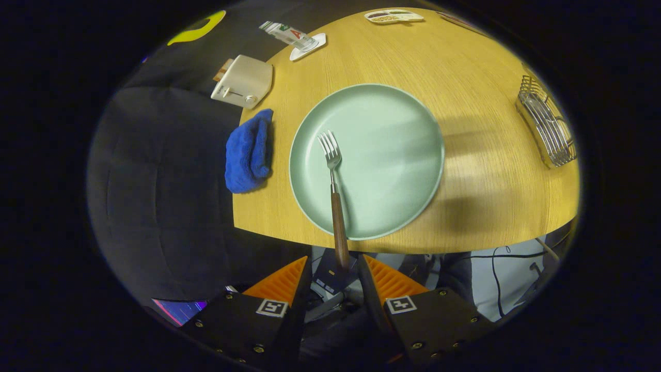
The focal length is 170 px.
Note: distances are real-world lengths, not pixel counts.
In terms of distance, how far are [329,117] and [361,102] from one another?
2.05 inches

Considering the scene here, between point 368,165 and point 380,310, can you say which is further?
point 368,165

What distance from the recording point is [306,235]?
25.4 cm

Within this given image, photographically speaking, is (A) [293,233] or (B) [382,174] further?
(A) [293,233]

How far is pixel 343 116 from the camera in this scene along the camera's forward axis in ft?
0.660

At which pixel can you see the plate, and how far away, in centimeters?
(393, 149), 16.6 centimeters

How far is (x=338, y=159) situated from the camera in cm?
20.6

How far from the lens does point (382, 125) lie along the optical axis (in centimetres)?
17.1

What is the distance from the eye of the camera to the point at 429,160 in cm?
14.0

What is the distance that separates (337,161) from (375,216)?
88mm

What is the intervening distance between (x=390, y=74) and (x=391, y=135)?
0.113 m

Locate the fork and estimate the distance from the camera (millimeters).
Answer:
(335, 196), 185 millimeters

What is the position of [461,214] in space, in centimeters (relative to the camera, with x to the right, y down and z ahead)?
(12.2, 2.3, 12.7)

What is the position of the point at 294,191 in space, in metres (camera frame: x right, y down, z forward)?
(-0.052, -0.002, 0.223)

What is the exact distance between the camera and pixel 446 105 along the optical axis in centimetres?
12.8

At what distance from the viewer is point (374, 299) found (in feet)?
0.254

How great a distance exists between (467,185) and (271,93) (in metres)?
0.455

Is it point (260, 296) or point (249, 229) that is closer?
point (260, 296)

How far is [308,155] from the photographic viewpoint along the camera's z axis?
0.772 ft
